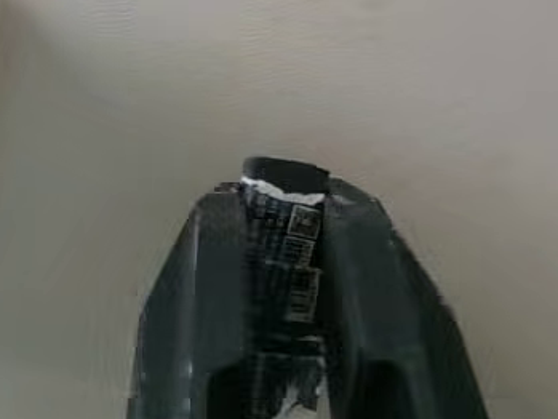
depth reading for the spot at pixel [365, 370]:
84 mm
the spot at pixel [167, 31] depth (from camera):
129 mm
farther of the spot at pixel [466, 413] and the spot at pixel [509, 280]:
the spot at pixel [509, 280]
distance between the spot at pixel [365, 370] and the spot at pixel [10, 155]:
86 mm
